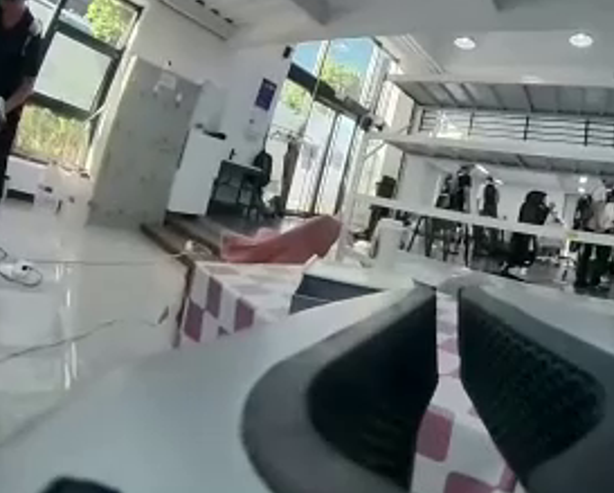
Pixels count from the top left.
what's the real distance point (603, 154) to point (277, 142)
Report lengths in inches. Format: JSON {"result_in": 207}
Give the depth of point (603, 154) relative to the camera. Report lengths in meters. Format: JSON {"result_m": 1.24}
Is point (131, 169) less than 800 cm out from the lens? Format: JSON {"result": true}
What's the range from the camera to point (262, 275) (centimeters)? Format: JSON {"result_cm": 96}
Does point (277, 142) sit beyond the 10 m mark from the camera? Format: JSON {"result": false}
